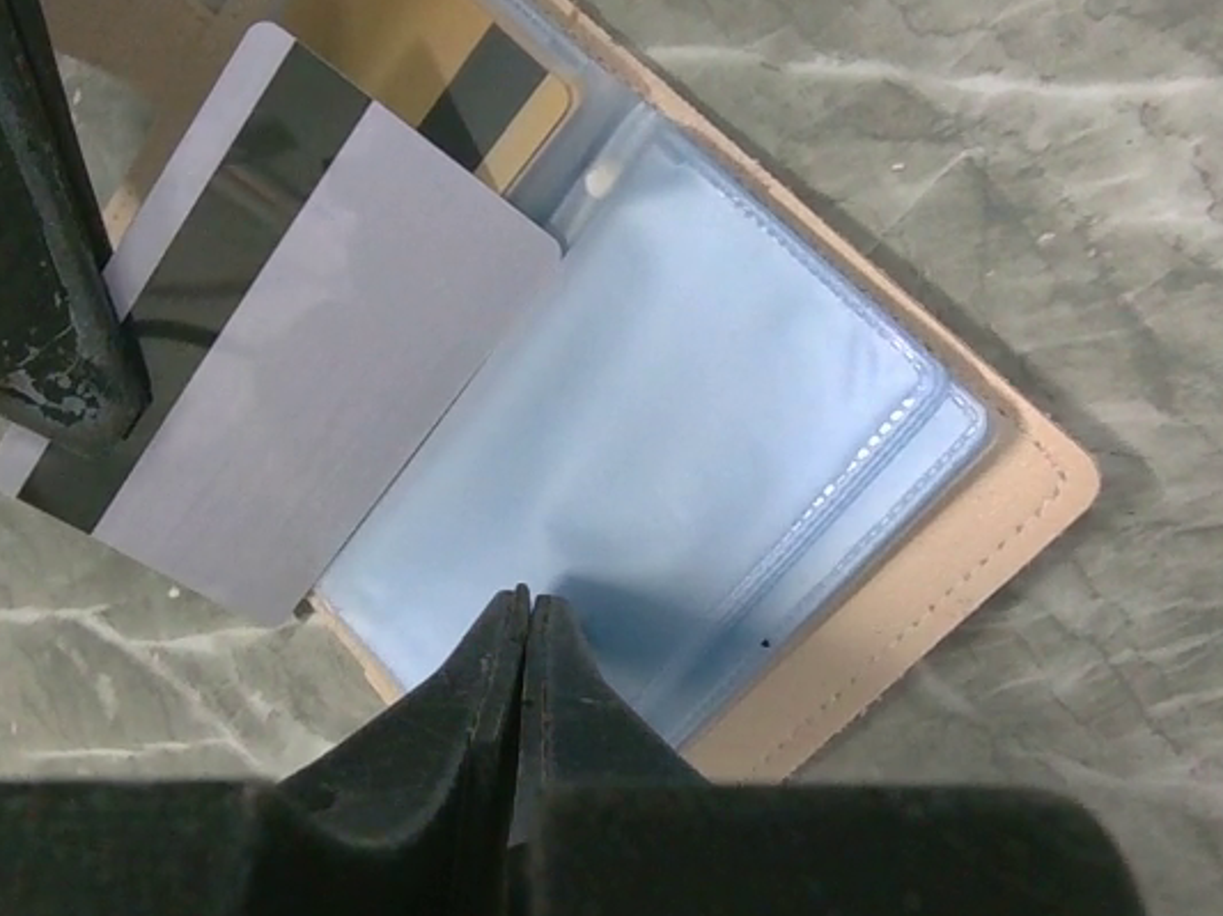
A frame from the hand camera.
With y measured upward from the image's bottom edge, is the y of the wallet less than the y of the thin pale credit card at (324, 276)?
yes
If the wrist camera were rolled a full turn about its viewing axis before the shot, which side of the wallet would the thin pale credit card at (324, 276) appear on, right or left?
left
